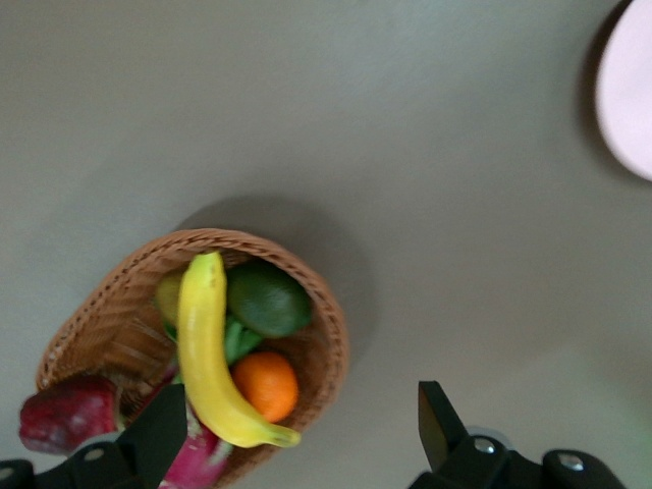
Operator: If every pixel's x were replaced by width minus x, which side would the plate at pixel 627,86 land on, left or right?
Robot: left
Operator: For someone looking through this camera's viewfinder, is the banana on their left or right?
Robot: left
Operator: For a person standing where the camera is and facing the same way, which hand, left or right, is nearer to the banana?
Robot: left
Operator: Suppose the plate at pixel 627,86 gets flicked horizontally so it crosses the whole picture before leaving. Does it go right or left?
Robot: left
